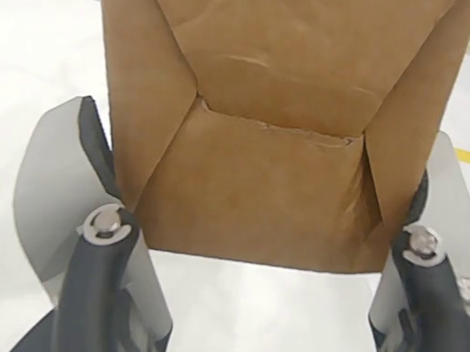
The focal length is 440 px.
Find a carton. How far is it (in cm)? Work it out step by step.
Position in the image: (292, 11)
Edges: (104, 43), (454, 84)
Size in pixels = √((454 - 104)² + (84 - 43)²) = 352 px
Real size ≈ 7.4 cm
Depth = focal length · real size / size in pixels = 440 · 7.4 / 352 = 9.2 cm
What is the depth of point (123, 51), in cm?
9.2
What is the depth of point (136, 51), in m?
0.092
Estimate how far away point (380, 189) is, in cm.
10.3
